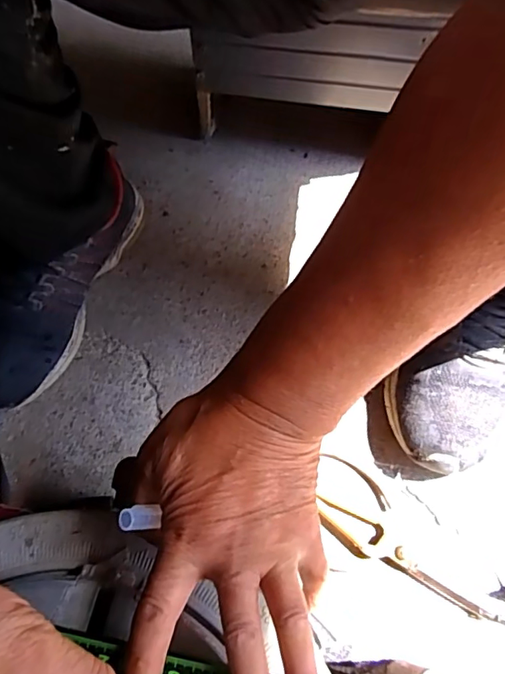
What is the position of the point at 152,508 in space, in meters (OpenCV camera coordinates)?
(-0.056, 0.097, 0.274)

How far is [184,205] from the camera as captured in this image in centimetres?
62.3

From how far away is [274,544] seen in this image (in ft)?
0.86

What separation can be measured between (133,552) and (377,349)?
21.0 centimetres

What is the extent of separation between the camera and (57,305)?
0.48m

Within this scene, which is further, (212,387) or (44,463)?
(44,463)

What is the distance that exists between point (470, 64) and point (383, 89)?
1.366 ft

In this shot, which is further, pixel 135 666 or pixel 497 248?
pixel 135 666

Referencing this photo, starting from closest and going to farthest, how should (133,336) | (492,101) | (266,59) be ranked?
(492,101) < (133,336) < (266,59)

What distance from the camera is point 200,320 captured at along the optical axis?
21.00 inches

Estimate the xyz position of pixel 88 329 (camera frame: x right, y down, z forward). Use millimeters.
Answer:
(-170, -7, 522)

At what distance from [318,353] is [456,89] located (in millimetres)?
111

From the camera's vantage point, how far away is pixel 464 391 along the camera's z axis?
0.43m

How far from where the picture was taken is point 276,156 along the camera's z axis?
66.4 centimetres

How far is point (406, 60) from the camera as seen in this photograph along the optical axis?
1.798 feet

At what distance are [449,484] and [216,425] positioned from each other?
27.2cm

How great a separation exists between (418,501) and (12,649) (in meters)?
0.35

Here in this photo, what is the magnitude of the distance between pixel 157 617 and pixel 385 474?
10.38 inches

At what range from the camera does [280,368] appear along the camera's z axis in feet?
0.82

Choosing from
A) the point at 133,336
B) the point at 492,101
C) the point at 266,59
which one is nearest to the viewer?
the point at 492,101

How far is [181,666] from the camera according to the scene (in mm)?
253

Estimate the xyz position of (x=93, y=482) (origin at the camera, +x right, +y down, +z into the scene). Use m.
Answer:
(-0.144, 0.131, 0.437)

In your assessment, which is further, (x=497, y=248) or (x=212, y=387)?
(x=212, y=387)
